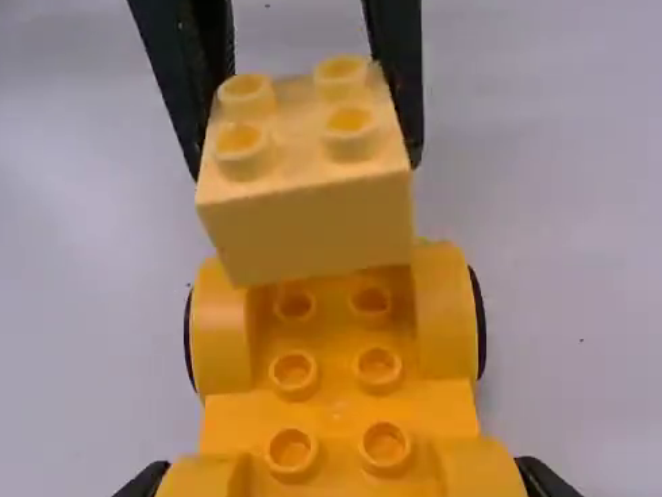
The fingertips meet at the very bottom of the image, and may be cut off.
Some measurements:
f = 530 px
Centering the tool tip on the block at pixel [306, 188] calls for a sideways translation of 0.3 in left.
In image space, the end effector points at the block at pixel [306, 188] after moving up.
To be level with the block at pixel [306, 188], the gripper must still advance 0.2 in.
